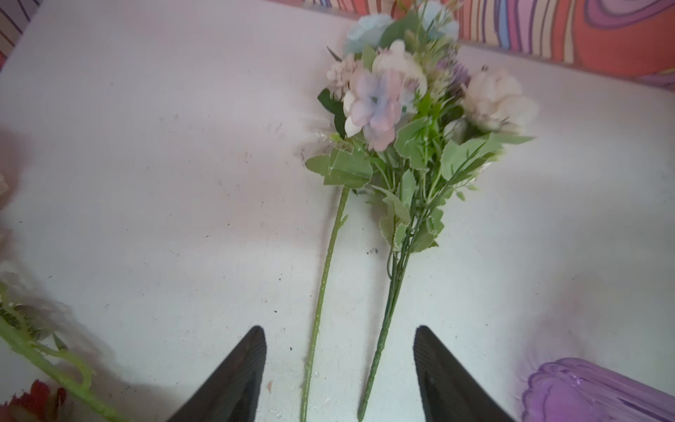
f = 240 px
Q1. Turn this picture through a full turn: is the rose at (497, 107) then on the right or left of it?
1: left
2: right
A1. 2

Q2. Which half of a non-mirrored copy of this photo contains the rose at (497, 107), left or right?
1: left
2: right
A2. 2

